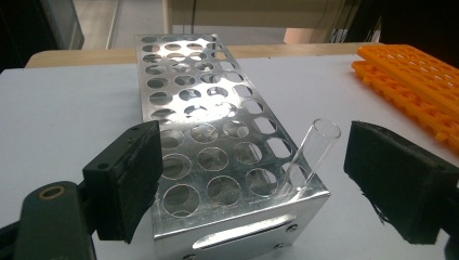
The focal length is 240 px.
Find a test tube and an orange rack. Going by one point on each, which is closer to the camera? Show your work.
Test tube: at (324, 132), depth ≈ 11.5 cm
Orange rack: at (415, 80), depth ≈ 32.4 cm
Compare the depths: 11.5 < 32.4
Closer: test tube
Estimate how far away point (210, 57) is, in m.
0.249
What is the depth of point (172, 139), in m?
0.157
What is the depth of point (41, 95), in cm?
28.9
